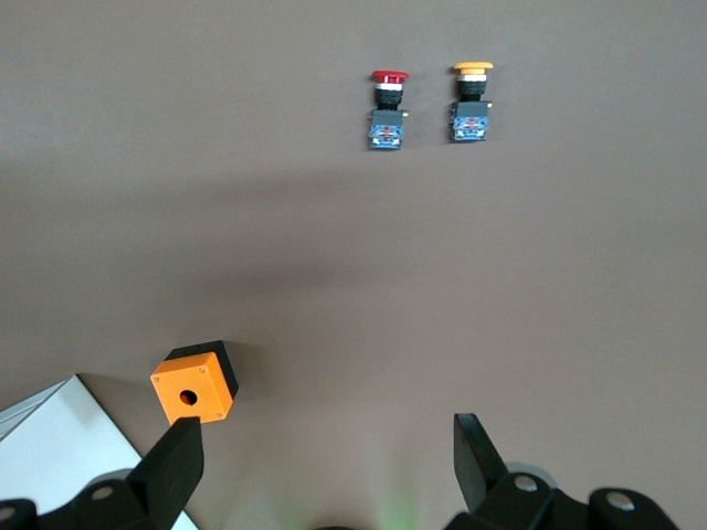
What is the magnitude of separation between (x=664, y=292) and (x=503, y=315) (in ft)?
0.658

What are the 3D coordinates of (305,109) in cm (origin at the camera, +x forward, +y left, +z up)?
(46.6, 5.5, 17.2)

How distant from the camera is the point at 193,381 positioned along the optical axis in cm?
50.6

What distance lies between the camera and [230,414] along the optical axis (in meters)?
0.594

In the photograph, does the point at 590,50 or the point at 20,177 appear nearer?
the point at 590,50

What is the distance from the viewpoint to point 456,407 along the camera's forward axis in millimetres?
586

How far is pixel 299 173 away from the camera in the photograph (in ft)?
1.602

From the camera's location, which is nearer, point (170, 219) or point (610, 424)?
point (170, 219)

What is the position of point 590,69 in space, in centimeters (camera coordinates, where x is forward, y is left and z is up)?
(44.9, -24.9, 21.0)

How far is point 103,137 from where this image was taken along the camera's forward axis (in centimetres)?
47.9

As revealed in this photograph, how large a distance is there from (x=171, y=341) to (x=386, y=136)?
37.8 centimetres

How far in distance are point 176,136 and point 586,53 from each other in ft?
1.480

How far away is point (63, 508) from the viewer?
0.106 m

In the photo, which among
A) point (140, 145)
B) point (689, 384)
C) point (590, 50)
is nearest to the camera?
point (590, 50)

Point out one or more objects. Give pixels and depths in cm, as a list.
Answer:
- red-capped button (386, 110): 44.1 cm
- orange-capped button (473, 104): 43.8 cm
- orange box (196, 383): 50.7 cm

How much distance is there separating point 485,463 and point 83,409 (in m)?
0.608

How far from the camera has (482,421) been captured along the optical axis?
0.592m

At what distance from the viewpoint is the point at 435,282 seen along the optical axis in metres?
0.527
